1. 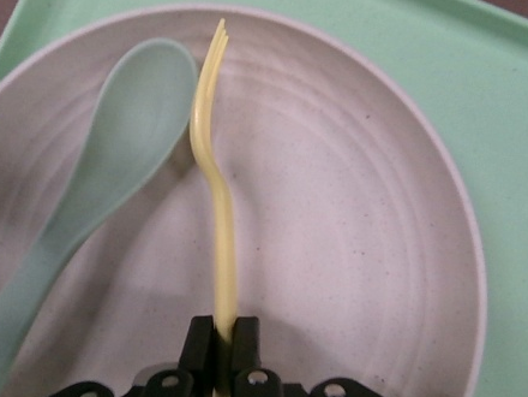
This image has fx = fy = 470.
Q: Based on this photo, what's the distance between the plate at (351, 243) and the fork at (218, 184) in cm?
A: Somewhere around 5.6 cm.
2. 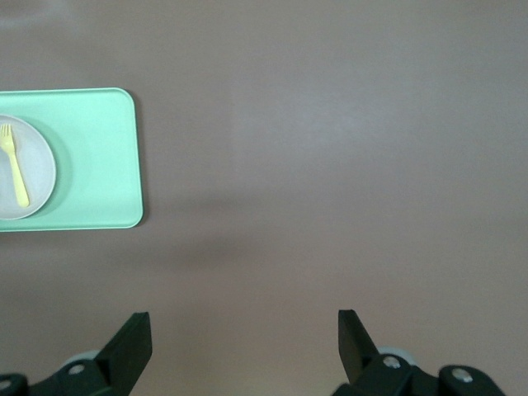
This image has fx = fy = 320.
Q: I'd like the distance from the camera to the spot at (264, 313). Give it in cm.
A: Around 65.2 cm.
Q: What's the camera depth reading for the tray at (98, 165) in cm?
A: It's 61.1 cm away.
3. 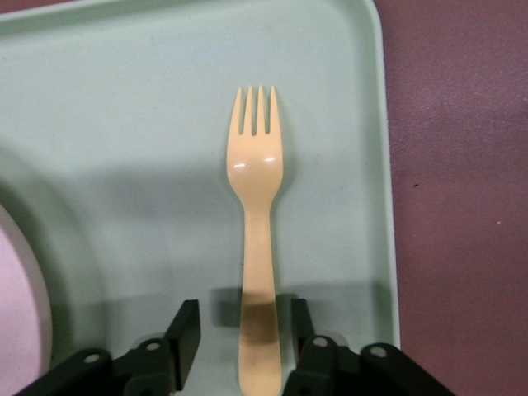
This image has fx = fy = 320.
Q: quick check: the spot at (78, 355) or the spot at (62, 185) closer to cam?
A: Closer: the spot at (78, 355)
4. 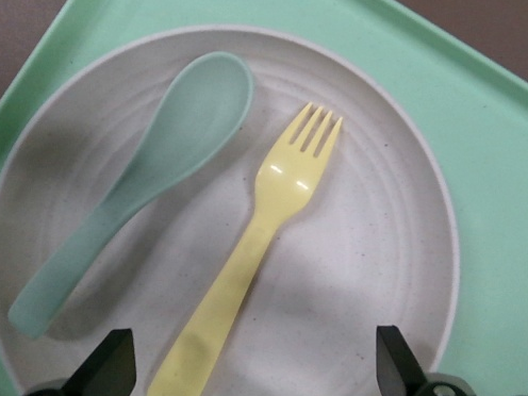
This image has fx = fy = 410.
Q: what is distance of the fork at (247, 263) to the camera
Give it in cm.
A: I'd estimate 18.9 cm.
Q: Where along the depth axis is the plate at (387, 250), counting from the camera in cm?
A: 18.9 cm or so.
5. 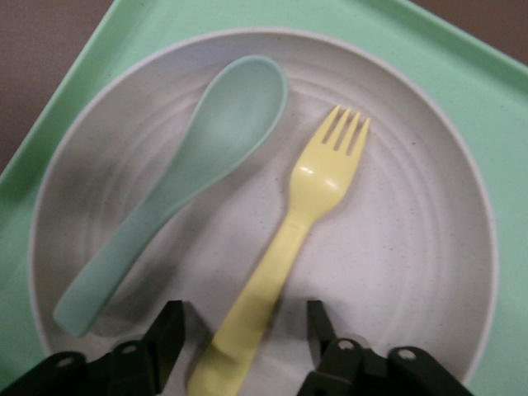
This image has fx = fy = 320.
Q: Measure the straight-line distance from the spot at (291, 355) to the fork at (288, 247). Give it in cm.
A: About 5.3 cm, straight-line.
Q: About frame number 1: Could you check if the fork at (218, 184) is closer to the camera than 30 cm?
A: Yes.
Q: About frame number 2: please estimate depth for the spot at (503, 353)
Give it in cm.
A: The spot at (503, 353) sits about 65.4 cm away.
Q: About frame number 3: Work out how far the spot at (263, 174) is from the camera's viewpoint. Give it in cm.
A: Around 14.4 cm.
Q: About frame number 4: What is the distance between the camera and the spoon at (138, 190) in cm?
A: 18.4 cm or so.
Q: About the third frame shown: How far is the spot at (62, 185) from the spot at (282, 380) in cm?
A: Roughly 15.1 cm.
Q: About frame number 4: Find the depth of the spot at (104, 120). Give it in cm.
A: 19.3 cm.
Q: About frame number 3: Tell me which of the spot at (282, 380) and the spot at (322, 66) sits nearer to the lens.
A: The spot at (322, 66), by the look of it.
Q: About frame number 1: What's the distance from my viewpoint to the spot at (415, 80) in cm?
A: It's about 18.2 cm away.
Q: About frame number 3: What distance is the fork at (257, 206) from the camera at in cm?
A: I'd estimate 14.8 cm.
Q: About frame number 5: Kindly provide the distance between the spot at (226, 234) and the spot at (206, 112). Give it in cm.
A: Straight line: 5.9 cm.
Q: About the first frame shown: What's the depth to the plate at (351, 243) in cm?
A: Close to 17.8 cm.
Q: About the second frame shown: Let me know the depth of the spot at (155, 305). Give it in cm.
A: The camera is 65.5 cm from the spot at (155, 305).
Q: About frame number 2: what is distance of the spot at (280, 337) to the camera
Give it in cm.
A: 66.0 cm.
